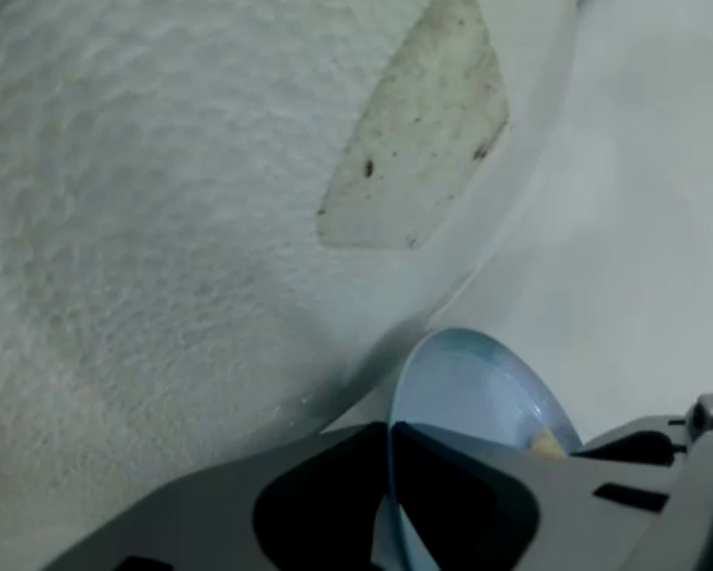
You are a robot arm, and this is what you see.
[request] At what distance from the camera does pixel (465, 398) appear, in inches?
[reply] approximately 6.3 inches
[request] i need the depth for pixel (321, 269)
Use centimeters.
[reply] approximately 5.5 centimeters
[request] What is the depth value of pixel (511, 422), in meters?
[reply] approximately 0.170 meters
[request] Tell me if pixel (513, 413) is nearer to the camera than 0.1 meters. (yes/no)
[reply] no
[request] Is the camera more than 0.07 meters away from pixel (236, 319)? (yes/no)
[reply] no
